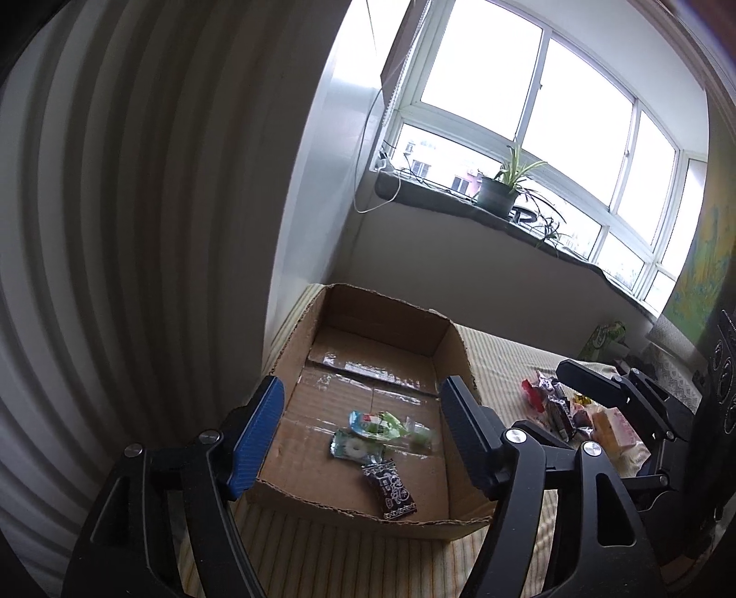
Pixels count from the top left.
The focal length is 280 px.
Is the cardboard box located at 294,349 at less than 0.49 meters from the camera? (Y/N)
Y
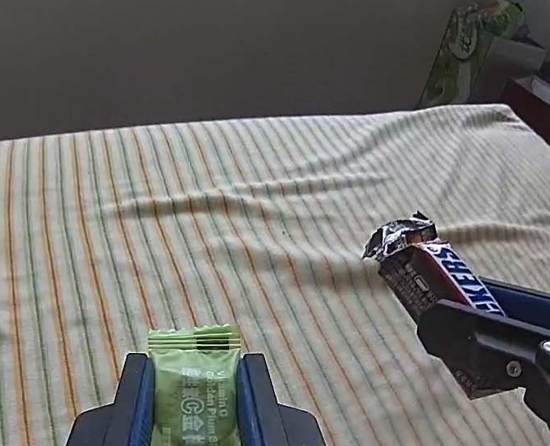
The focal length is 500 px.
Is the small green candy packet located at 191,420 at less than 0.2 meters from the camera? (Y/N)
Y
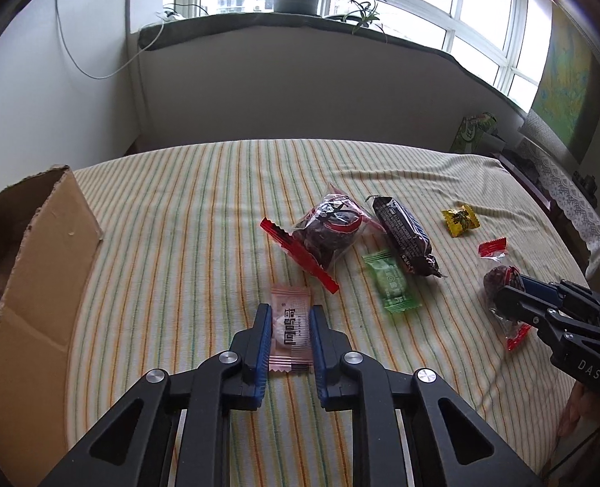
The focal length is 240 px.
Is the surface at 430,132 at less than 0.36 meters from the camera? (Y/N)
N
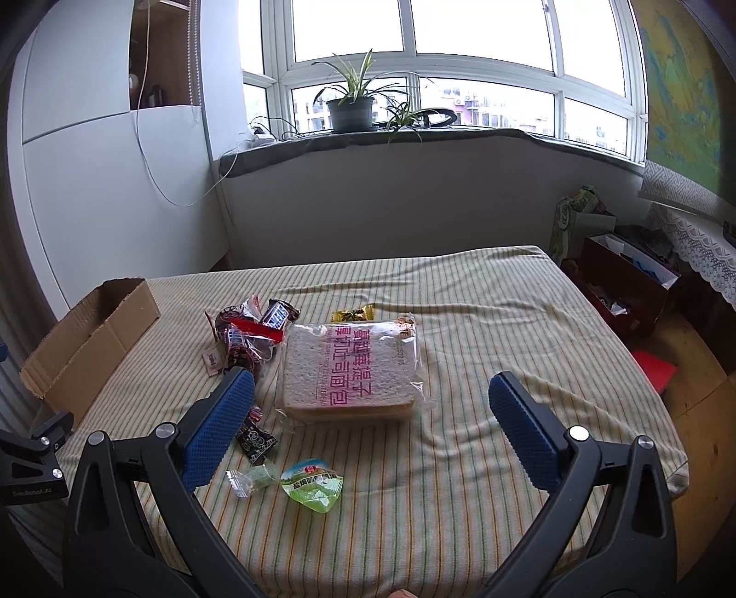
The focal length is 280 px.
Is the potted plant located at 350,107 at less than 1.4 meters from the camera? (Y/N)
Y
